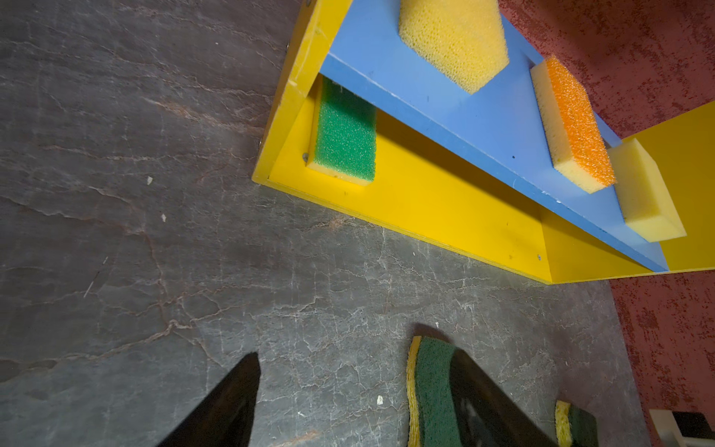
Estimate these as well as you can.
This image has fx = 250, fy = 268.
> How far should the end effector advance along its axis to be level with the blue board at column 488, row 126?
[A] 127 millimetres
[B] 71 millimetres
A
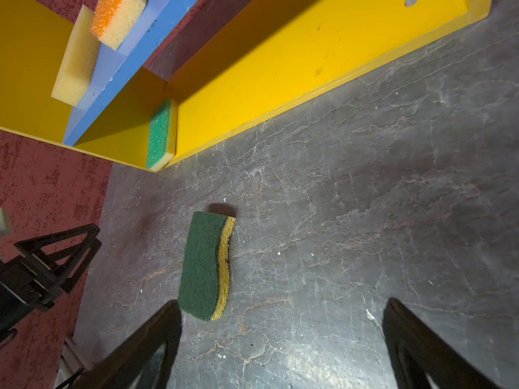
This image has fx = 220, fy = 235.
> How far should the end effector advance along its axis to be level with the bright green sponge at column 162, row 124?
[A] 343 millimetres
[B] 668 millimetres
A
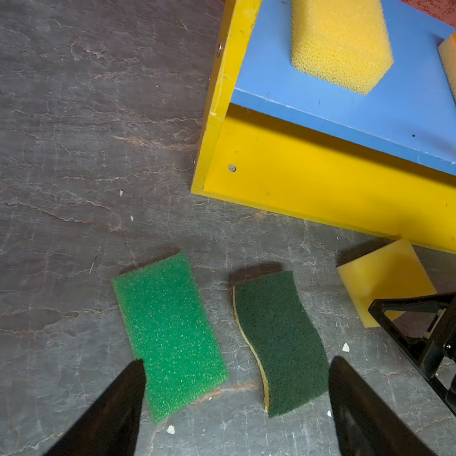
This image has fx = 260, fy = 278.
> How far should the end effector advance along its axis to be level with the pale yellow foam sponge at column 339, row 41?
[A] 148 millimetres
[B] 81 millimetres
A
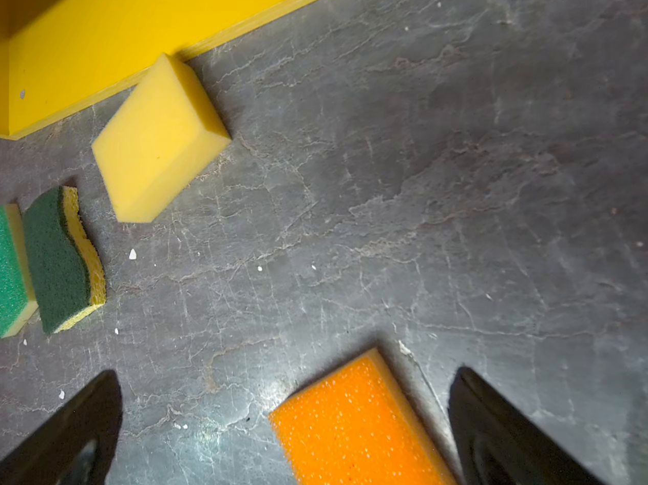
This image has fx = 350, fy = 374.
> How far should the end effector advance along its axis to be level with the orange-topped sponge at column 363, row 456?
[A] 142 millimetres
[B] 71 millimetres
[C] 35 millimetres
C
